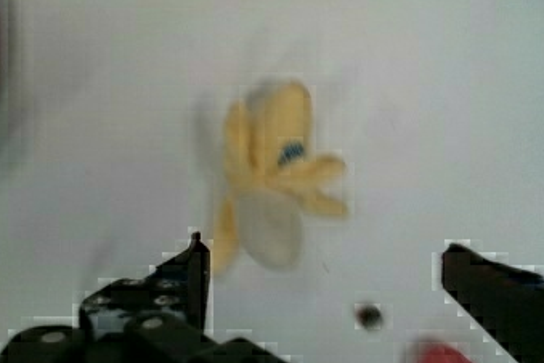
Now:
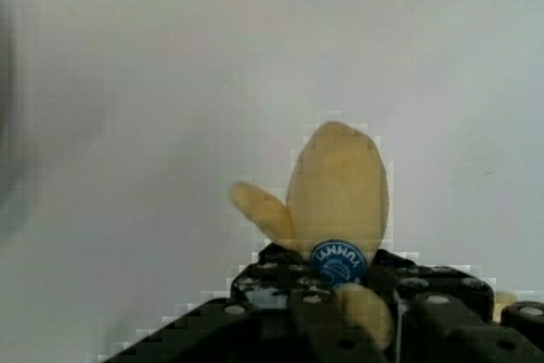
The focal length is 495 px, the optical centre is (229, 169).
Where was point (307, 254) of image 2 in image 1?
moved
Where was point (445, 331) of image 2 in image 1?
on the gripper
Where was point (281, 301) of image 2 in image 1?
on the gripper
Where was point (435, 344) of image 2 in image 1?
on the gripper
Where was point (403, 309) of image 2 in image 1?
on the gripper
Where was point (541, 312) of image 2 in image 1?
on the gripper
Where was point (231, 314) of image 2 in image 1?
on the gripper
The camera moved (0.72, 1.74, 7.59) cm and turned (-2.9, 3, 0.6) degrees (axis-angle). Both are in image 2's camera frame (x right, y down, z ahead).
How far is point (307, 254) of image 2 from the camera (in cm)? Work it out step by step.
Match in image 1: it moved, so can't triangulate
Estimated depth ≈ 16.2 cm
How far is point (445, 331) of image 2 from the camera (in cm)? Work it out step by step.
Match in image 1: it moves with the camera, so can't triangulate
Estimated depth ≈ 10.6 cm
